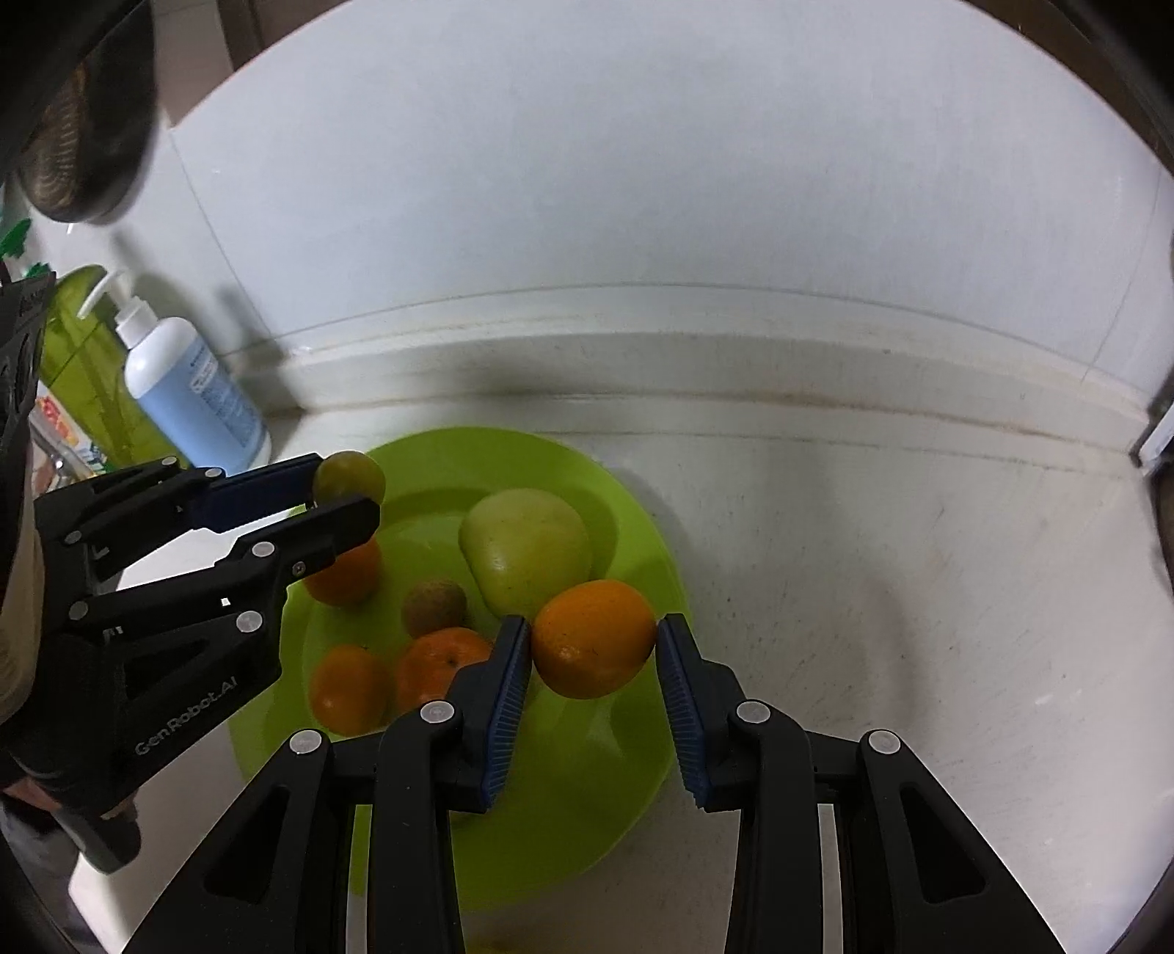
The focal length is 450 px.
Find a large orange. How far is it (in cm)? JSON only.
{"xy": [593, 637], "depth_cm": 10.7}
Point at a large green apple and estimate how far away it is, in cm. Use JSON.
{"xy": [525, 555], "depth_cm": 15.0}
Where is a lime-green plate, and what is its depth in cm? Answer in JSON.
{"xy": [646, 529], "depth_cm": 17.9}
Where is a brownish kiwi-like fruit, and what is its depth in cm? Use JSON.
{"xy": [435, 607], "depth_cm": 16.3}
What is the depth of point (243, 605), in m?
0.09
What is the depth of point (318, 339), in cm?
25.0
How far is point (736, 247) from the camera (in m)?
0.18
